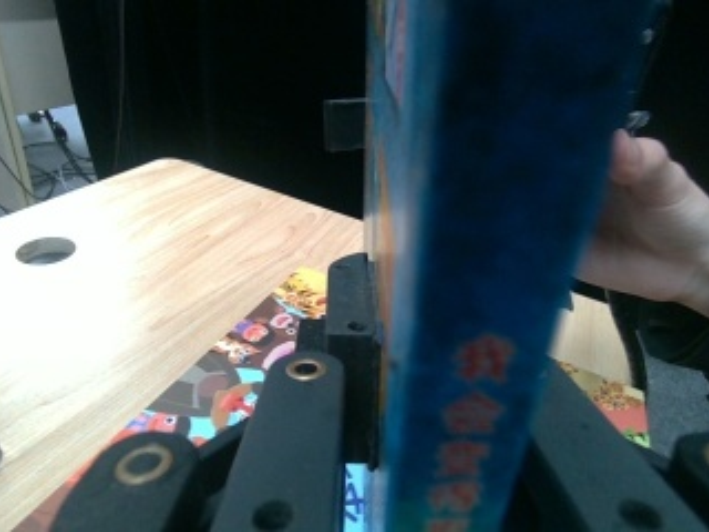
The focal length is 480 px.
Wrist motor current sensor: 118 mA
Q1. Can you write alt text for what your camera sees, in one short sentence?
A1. A blue book-like item with red Chinese characters stands close to the camera above a wooden table, with a person's hand at the right.

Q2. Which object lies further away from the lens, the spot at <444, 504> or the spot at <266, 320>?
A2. the spot at <266, 320>

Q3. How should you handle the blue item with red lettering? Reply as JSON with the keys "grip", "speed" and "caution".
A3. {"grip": "firm but gentle, on the flat faces", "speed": "slow", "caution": "keep clear of the person's hand and avoid bending the edges"}

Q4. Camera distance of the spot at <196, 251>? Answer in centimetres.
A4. about 47.0 cm

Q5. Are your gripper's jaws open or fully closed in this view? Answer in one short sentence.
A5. My jaws are open, not shut against each other.

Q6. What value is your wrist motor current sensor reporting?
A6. 118 mA

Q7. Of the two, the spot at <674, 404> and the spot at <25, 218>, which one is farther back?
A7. the spot at <674, 404>

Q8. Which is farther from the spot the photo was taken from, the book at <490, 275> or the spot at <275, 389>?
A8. the spot at <275, 389>

